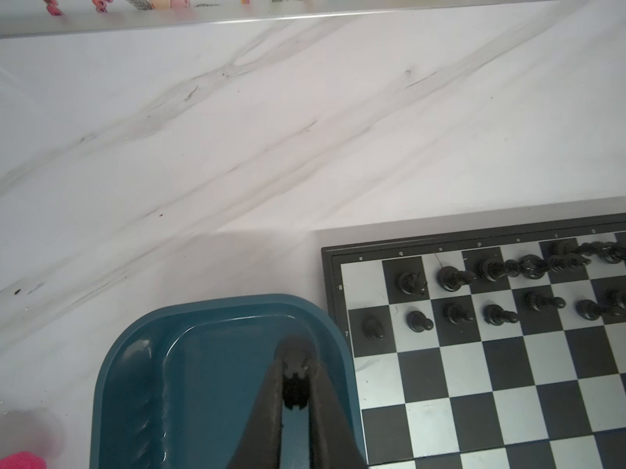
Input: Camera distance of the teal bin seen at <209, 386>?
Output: Roughly 22.0 cm.
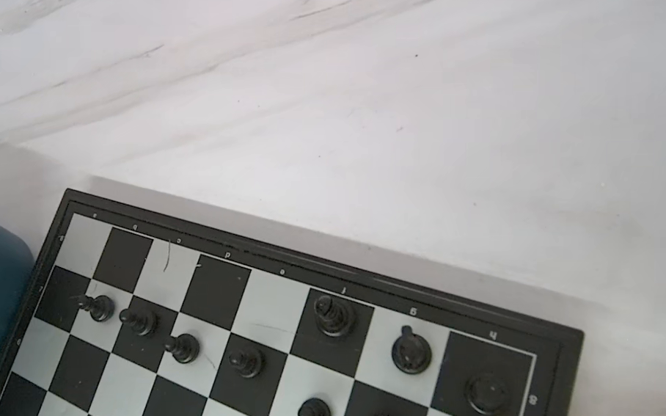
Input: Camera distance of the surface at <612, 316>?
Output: Roughly 25.3 cm.
